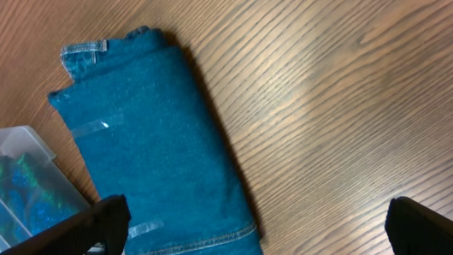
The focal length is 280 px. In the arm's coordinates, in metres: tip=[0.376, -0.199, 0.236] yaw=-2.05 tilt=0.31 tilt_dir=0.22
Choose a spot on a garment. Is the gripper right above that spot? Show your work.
Garment: at (132, 106)
Going straight down, the gripper lands at: (300, 100)
Offset right in the picture ≈ -0.184 m
Offset up in the picture ≈ -0.004 m
Picture right, in the arm's axes = (cos(yaw), sin(yaw)) = (cos(-2.05), sin(-2.05)) = (-0.461, -0.887)
Picture up, in the arm's axes = (-sin(yaw), cos(yaw)) = (0.887, -0.461)
Move = offset right × picture right + offset up × picture up = -0.184 × (-0.461, -0.887) + (-0.004) × (0.887, -0.461) = (0.081, 0.165) m
New position = tip + move = (0.376, -0.199) + (0.081, 0.165) = (0.457, -0.034) m
Length of the move = √(0.081² + 0.165²) = 0.184 m
Lined up (within 0.02 m)? 0.184 ≥ 0.02, so no
